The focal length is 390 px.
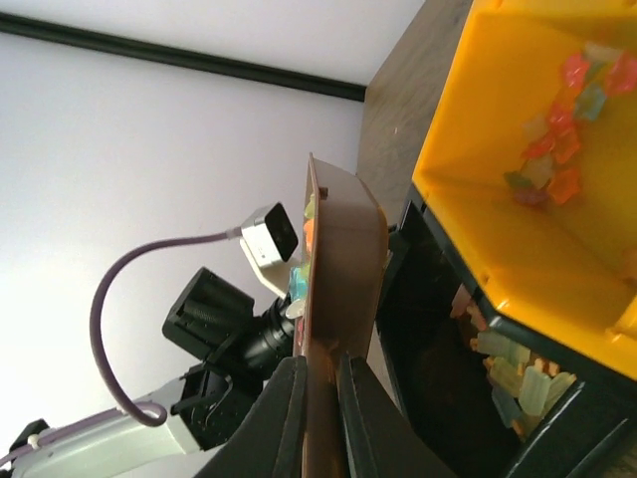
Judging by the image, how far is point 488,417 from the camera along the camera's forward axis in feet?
0.820

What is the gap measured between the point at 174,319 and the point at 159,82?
2.079 ft

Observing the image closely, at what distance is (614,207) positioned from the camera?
198 millimetres

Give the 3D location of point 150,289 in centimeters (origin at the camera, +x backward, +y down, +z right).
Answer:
(-76.3, 9.9, -32.7)

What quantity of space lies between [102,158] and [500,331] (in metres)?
0.809

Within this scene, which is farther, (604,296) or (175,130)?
(175,130)

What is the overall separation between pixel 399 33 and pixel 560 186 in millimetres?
541

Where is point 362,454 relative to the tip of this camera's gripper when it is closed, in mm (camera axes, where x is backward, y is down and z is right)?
(38, -2, 5)

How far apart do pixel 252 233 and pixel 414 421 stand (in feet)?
0.573

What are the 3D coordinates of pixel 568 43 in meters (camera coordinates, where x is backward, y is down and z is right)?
(-0.225, -0.115, 0.148)

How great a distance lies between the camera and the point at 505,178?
10.47 inches

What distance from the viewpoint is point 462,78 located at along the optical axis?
9.35 inches

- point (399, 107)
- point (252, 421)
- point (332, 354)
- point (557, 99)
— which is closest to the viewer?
point (252, 421)

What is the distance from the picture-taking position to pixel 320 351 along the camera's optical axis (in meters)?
0.100

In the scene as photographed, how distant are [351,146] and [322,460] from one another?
2.739 feet

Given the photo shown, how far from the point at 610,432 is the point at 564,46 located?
0.677 ft

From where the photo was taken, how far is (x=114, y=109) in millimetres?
776

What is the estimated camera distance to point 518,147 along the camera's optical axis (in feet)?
0.853

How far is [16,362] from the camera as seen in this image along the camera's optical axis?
70.7cm

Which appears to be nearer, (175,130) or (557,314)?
(557,314)

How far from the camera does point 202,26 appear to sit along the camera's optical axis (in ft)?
2.304

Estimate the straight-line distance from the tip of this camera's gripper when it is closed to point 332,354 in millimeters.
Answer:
10

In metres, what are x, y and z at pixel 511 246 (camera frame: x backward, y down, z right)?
(-0.193, 0.004, 0.097)

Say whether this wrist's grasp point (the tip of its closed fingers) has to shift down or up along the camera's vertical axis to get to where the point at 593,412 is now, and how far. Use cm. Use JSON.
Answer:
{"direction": "down", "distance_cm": 3.4}

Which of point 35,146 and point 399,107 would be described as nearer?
point 399,107

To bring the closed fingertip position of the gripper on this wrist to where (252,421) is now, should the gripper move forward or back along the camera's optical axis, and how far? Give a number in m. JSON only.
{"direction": "back", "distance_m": 0.032}

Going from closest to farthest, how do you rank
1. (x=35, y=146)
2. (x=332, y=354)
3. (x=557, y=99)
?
(x=332, y=354) < (x=557, y=99) < (x=35, y=146)
